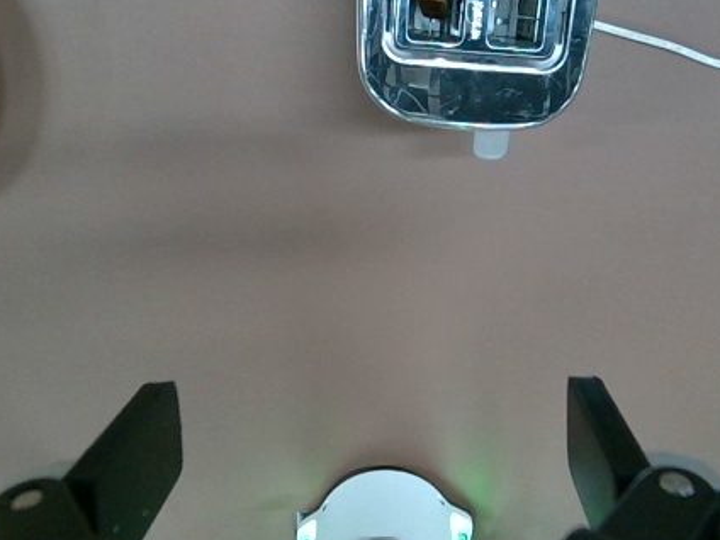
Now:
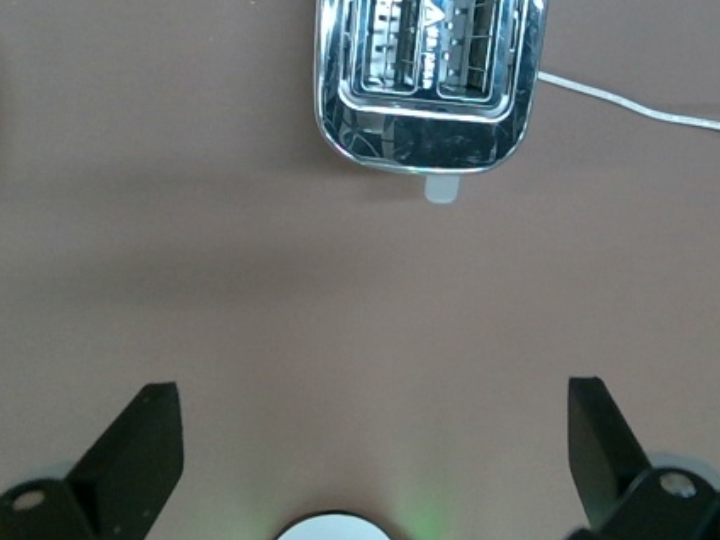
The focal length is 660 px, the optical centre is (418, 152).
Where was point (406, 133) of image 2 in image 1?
[454, 87]
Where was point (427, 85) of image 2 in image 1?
[475, 36]
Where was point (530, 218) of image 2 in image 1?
[583, 174]
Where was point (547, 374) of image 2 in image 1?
[600, 335]
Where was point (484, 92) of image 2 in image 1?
[536, 42]
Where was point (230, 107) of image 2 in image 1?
[271, 65]
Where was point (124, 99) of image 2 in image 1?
[166, 58]
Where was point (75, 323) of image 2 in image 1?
[128, 282]
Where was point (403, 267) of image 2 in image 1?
[451, 226]
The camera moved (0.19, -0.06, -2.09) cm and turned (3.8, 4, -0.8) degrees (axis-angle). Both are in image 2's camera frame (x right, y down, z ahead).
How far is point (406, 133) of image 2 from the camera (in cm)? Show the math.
In image 1: (454, 87)
Lens distortion: small
Corrected for the turn = (454, 87) rotated by (-3.8, -4, 0.8) degrees = (408, 131)
Disparity in x = 408 − 406 = 2 px, too small to triangulate
Depth by eye ≈ 45.1 cm
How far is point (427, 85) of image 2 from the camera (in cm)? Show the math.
In image 1: (475, 36)
Lens distortion: small
Corrected for the turn = (475, 36) rotated by (-3.8, -4, 0.8) degrees = (430, 81)
Disparity in y = 81 − 85 = -4 px, too small to triangulate
Depth by eye ≈ 44.8 cm
